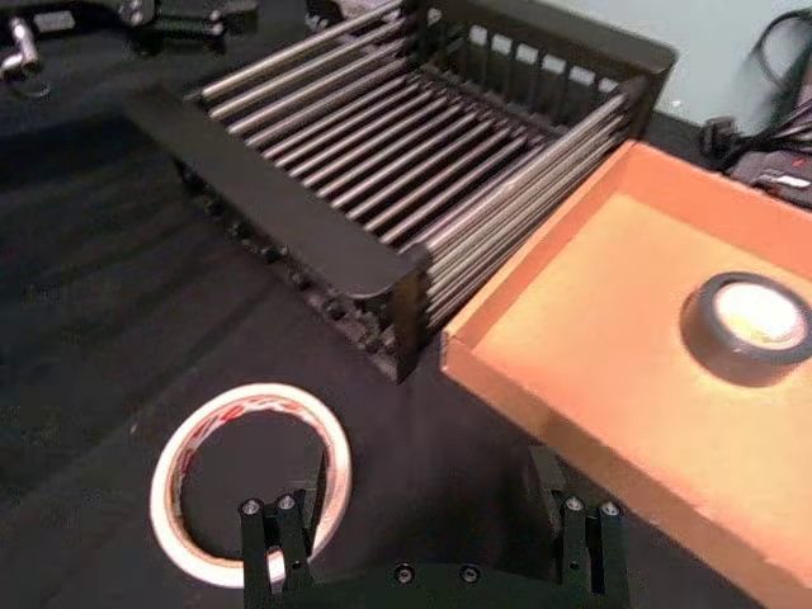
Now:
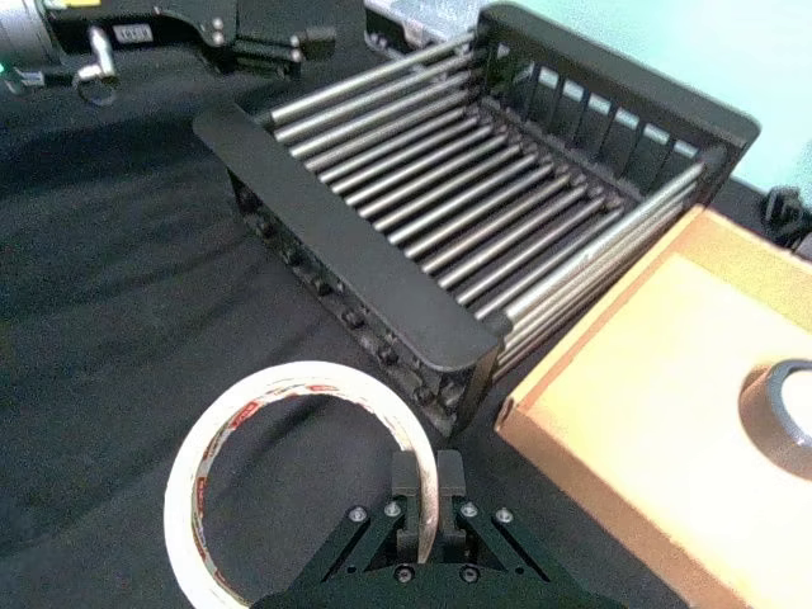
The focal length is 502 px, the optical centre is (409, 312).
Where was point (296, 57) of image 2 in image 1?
[217, 31]
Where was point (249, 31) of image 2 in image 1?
[169, 10]
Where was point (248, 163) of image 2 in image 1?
[176, 134]
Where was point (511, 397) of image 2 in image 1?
[447, 330]
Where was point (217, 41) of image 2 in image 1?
[136, 20]
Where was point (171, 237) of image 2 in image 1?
[124, 224]
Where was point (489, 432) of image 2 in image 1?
[436, 372]
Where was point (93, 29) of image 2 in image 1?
[14, 20]
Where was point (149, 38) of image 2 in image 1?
[71, 25]
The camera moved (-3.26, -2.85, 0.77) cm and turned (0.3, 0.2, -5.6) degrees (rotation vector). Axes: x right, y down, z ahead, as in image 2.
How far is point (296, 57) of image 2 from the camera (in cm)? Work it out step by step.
In image 1: (217, 31)
Lens distortion: small
Corrected for the turn = (217, 31) rotated by (-0.3, -0.2, 5.6) degrees = (244, 17)
Parallax in x = 244 - 296 = -52 px
Pixels from centre = 244 - 409 = -165 px
Depth = (focal length * move right - pixels from centre * move ahead) / parallax = (502 * (-3.26) - (-165) * 0.77) / (-52) = (-1636.52 - (-127.05)) / (-52) = -1509.47 / (-52) = 29.0 cm
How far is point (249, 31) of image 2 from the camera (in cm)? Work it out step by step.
In image 1: (169, 10)
Lens distortion: small
Corrected for the turn = (169, 10) rotated by (-0.3, -0.2, 5.6) degrees = (198, -9)
Parallax in x = 198 - 249 = -51 px
Pixels from centre = 198 - 409 = -211 px
Depth = (focal length * move right - pixels from centre * move ahead) / parallax = (502 * (-3.26) - (-211) * 0.77) / (-51) = (-1636.52 - (-162.47)) / (-51) = -1474.05 / (-51) = 28.9 cm
